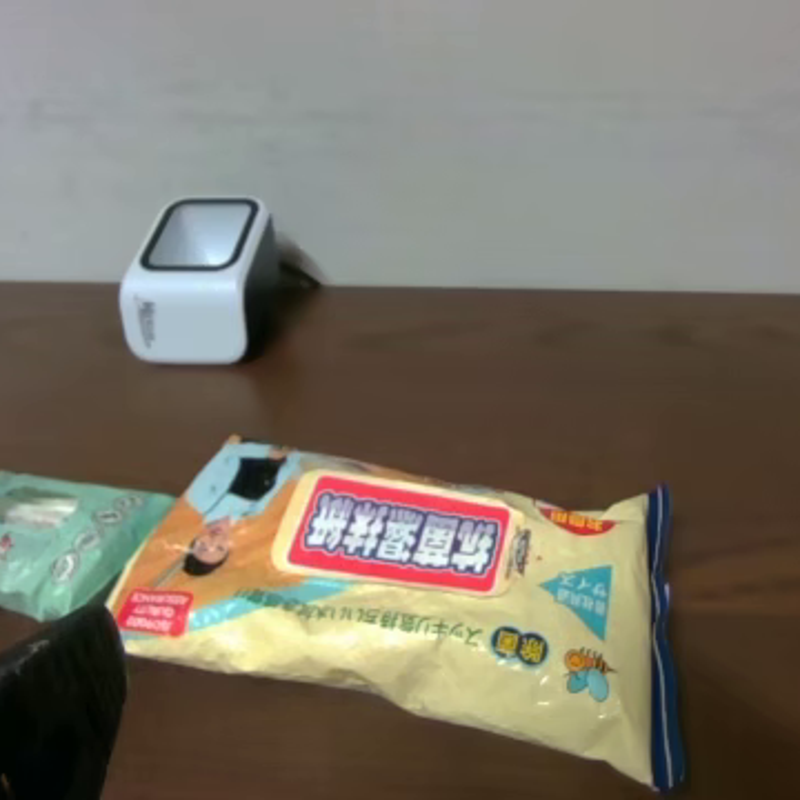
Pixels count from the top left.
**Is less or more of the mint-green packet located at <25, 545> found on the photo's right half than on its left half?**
less

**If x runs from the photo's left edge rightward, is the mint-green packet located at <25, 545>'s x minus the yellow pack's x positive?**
no

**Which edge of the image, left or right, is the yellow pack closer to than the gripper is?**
left

